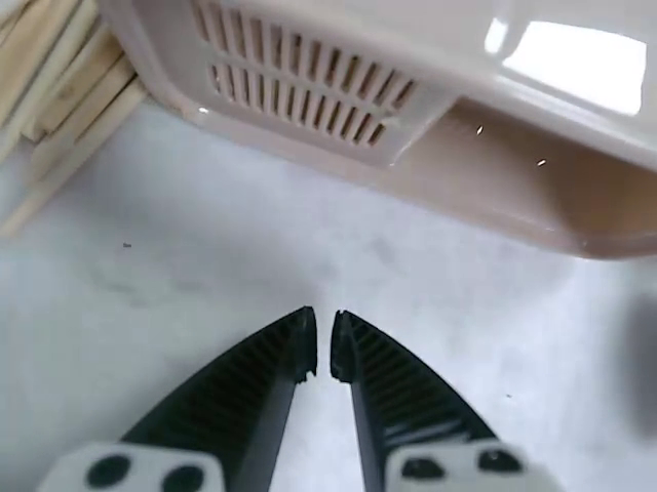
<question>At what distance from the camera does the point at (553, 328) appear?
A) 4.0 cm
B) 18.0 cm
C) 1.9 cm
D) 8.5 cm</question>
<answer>B)</answer>
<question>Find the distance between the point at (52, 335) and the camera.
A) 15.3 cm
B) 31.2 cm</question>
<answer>A)</answer>
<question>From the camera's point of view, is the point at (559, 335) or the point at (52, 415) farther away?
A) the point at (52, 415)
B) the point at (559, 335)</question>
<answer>B)</answer>
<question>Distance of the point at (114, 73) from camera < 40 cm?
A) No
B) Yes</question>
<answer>B)</answer>
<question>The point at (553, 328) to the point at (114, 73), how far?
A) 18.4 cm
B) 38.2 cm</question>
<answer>A)</answer>
